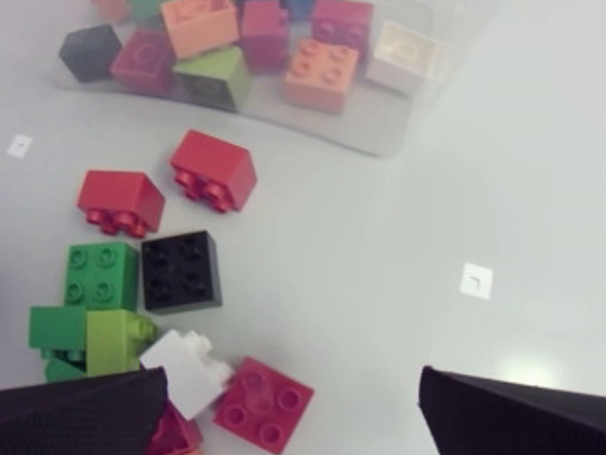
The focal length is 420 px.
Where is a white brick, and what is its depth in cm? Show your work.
Position in the image: (184, 370)
Endpoints: (160, 335), (214, 402)
Size in pixels = √((214 − 160)² + (402 − 335)²) = 86 px
Actual size ≈ 3.3 cm
Depth = focal length × actual size ÷ size in pixels = 420 × 3.3 ÷ 86 = 16.1 cm
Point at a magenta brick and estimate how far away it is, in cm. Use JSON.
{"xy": [262, 404], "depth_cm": 15.9}
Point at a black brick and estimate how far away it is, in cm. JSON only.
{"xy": [181, 270], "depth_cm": 17.4}
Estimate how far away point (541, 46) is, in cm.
22.3
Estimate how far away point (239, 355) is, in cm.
18.4
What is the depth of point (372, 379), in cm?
18.0
